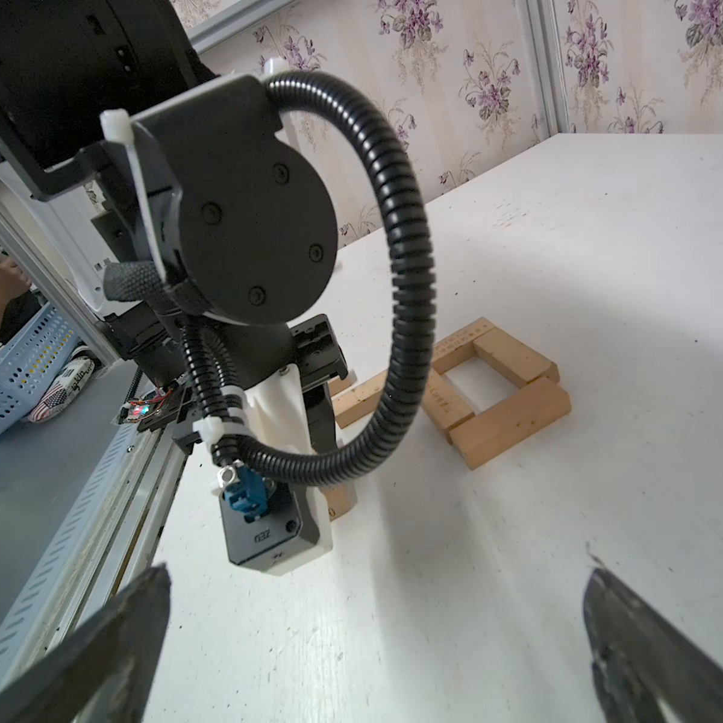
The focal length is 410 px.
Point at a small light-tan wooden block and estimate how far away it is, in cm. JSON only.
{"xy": [537, 405], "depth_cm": 25.8}
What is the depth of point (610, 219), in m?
0.425
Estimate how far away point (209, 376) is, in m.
0.166
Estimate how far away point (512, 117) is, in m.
0.793
